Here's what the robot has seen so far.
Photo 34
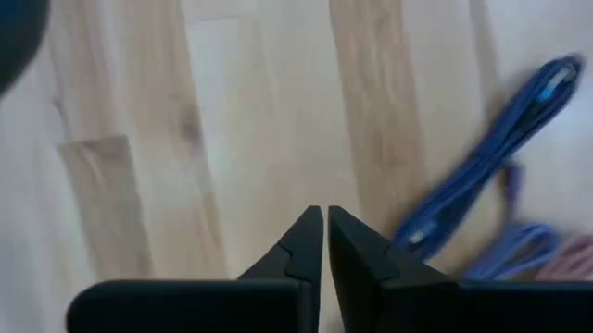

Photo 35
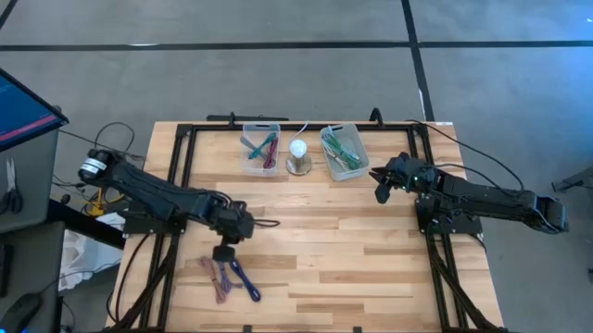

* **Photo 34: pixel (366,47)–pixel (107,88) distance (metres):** 0.16
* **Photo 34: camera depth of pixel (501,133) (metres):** 0.19
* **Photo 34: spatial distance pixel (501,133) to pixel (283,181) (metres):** 0.14
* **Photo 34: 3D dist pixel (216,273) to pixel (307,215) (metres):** 0.11
